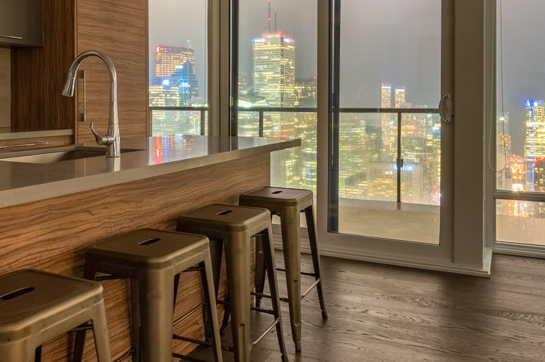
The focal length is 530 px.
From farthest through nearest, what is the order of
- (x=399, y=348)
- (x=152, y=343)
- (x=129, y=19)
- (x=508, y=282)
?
(x=129, y=19), (x=508, y=282), (x=399, y=348), (x=152, y=343)

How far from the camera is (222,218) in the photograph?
2.15 m

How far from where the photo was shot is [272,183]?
4.39 metres

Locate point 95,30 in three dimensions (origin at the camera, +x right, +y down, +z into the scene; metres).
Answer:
(-1.36, -1.17, 3.94)

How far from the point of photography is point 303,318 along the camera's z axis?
9.68 ft

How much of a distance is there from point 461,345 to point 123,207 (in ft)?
5.50

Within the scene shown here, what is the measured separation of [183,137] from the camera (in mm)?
2920

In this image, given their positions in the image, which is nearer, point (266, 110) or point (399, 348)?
point (399, 348)

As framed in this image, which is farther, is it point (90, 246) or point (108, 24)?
point (108, 24)

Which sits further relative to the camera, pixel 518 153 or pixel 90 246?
pixel 518 153

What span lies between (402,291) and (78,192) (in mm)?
2241

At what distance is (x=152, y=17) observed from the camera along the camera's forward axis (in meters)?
4.65

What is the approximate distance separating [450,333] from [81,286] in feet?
6.54

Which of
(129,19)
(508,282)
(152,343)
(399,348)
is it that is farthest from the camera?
(129,19)

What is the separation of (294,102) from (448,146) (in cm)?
121

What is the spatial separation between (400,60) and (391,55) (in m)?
0.08

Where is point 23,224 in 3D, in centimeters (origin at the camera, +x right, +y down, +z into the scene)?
(-72, 11, 156)

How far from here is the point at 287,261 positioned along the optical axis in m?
2.51

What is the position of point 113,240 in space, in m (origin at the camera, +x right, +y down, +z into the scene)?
(-0.53, 0.18, 1.80)

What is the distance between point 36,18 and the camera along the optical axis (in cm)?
387

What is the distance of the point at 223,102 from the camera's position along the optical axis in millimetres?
4422

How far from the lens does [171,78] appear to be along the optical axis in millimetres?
4667

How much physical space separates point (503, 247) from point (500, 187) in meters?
0.46
